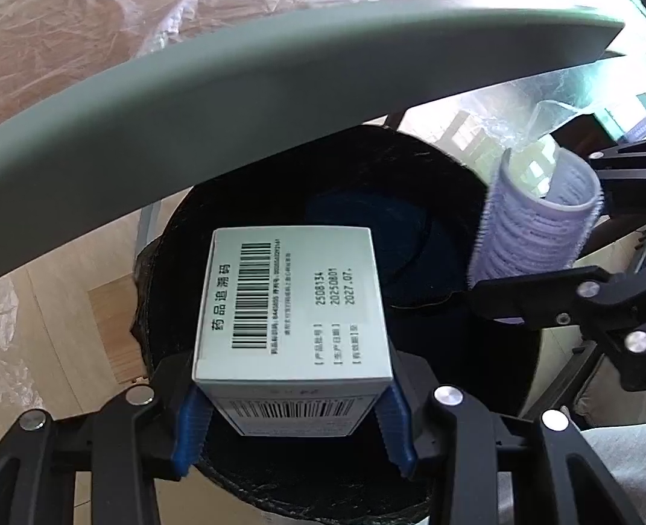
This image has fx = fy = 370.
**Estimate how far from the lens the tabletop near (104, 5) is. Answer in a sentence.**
From where the picture was taken, the tabletop near (104, 5) is about 8.2cm away.

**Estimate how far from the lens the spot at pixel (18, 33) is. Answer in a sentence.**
From where the picture was taken, the spot at pixel (18, 33) is about 7.4cm away.

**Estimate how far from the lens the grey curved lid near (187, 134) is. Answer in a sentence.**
From where the picture was taken, the grey curved lid near (187, 134) is about 7.1cm away.

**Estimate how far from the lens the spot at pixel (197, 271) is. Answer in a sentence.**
From where the picture was taken, the spot at pixel (197, 271) is about 19.5cm away.

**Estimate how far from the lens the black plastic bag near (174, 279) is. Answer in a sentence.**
From where the picture was taken, the black plastic bag near (174, 279) is about 18.4cm away.

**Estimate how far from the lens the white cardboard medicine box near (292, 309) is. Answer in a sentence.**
From where the picture was taken, the white cardboard medicine box near (292, 309) is about 8.6cm away.

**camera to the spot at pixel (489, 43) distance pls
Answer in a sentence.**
From the viewpoint of this photo, the spot at pixel (489, 43) is 9.2cm away.

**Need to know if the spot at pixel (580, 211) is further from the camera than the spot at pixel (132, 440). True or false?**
true

